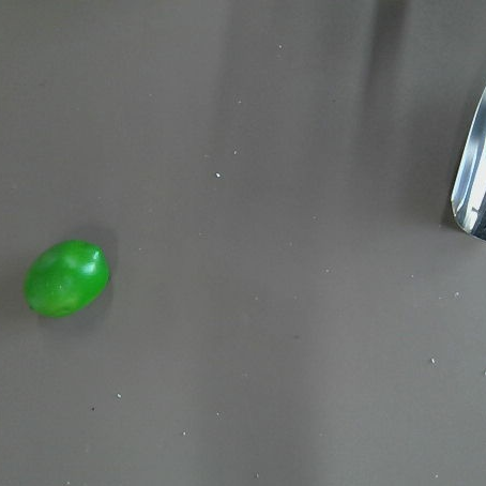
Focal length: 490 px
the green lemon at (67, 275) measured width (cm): 7
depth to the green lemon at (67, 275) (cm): 37
